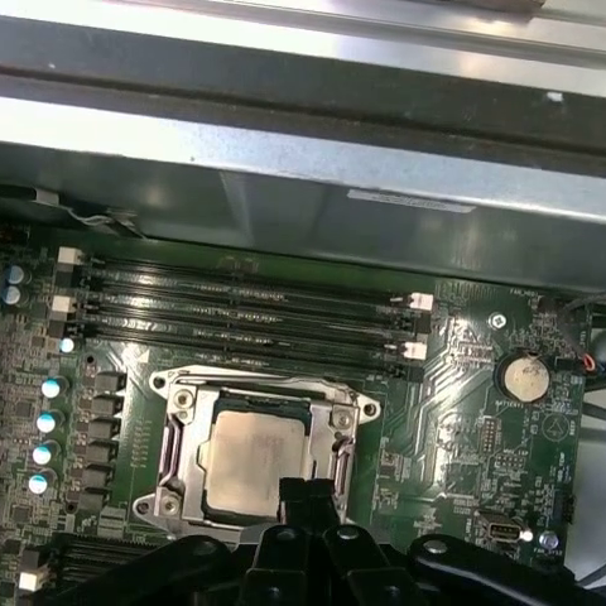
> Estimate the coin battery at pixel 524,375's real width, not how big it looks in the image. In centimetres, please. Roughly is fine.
2 centimetres
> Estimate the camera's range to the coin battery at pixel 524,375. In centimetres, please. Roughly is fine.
22 centimetres
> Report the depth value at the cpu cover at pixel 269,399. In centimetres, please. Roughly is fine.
22 centimetres
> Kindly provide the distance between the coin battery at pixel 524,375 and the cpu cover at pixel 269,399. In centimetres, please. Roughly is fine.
11 centimetres
